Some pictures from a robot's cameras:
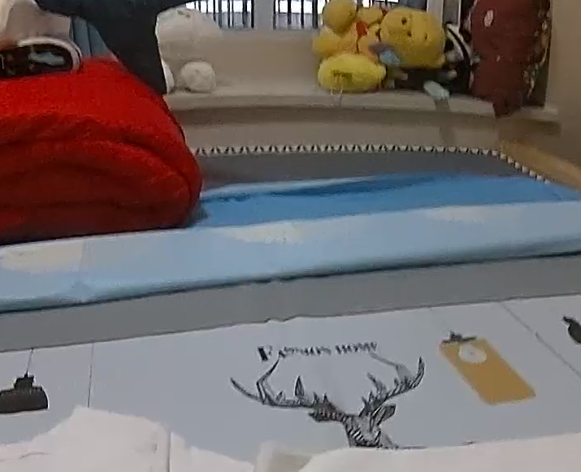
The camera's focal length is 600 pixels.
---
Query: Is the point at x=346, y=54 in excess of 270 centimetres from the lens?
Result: no
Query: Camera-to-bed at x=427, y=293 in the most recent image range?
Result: 72.7 centimetres
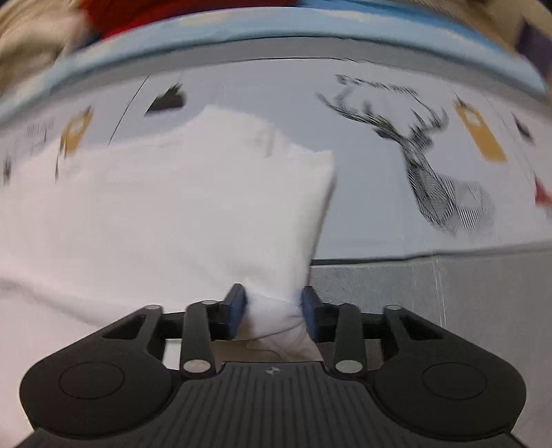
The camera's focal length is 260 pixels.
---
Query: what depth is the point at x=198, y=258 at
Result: 16.7 centimetres
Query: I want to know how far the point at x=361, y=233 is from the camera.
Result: 20.2 centimetres
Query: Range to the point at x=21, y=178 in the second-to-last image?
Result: 80.9 centimetres
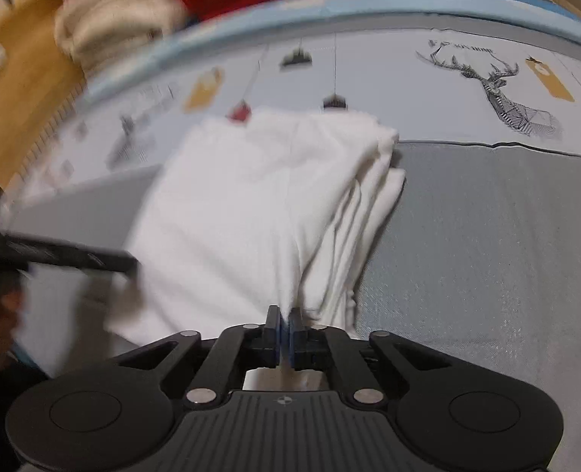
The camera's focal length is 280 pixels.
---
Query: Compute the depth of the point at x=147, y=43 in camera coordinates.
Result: 68.1 centimetres
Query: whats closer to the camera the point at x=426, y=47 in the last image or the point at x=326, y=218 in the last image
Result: the point at x=326, y=218 in the last image
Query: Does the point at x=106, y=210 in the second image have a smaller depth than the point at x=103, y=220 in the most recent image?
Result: yes
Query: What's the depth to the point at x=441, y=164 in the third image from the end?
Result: 133.0 centimetres
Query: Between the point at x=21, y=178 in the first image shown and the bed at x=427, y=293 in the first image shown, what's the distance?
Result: 57.8 centimetres
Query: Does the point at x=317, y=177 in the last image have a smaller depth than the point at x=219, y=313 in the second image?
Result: no
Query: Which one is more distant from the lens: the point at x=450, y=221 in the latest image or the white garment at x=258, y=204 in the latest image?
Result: the point at x=450, y=221 in the latest image
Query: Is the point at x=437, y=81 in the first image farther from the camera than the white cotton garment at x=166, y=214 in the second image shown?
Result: yes
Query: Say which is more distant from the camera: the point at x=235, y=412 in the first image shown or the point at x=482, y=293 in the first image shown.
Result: the point at x=482, y=293 in the first image shown
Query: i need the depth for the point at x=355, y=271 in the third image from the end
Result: 77.9 centimetres
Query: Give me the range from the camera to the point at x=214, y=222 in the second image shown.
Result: 17.9 centimetres
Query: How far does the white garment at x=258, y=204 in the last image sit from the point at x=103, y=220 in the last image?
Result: 30.1 centimetres
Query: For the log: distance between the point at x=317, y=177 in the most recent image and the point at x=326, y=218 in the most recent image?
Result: 3.3 centimetres
